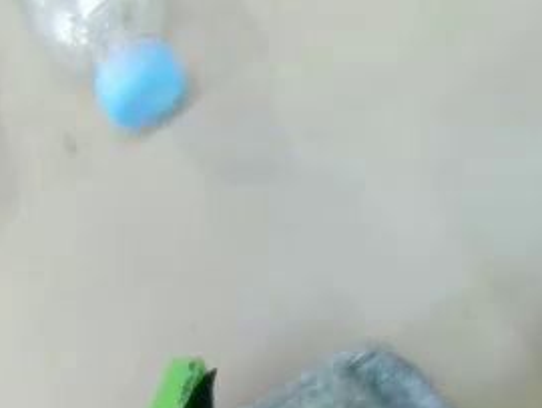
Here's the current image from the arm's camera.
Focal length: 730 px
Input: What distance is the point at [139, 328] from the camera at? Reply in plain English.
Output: Along the camera's viewing axis, the point at [139, 328] is 291mm out.
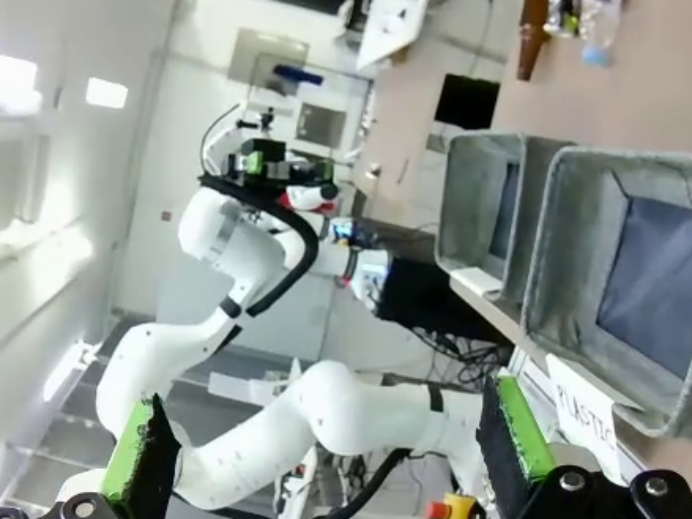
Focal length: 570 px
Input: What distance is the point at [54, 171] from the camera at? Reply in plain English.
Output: Along the camera's viewing axis, the point at [54, 171] is 3344mm out.
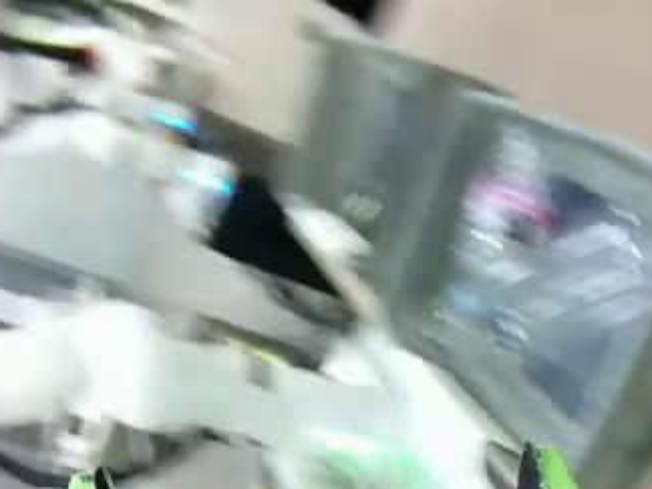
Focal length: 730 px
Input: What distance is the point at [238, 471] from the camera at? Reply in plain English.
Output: Along the camera's viewing axis, the point at [238, 471] is 3227mm out.
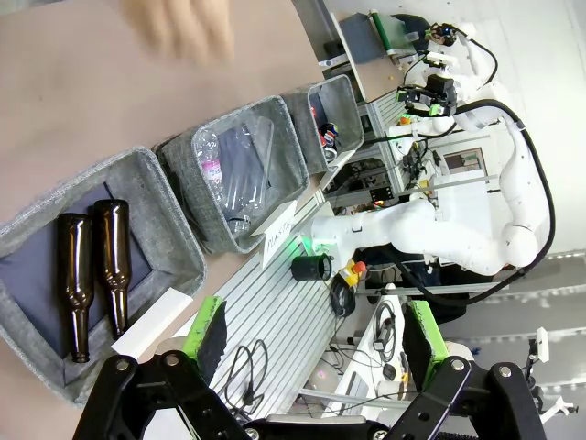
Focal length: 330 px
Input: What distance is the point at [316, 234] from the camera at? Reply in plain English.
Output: Along the camera's viewing axis, the point at [316, 234] is 1106mm out.
